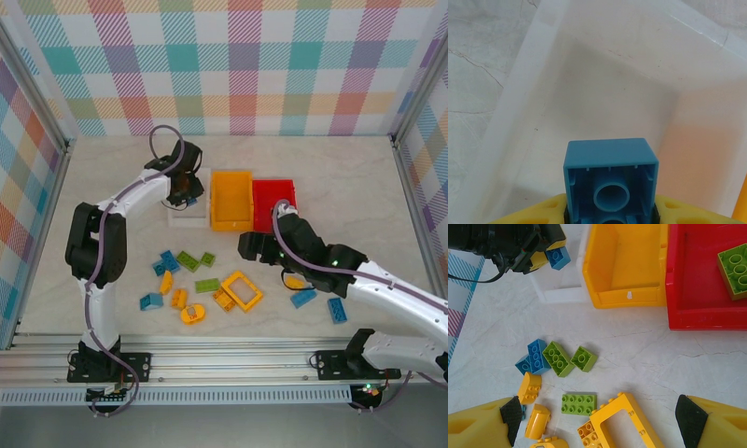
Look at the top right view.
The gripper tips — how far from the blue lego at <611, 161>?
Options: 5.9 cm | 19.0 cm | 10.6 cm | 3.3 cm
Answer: 3.3 cm
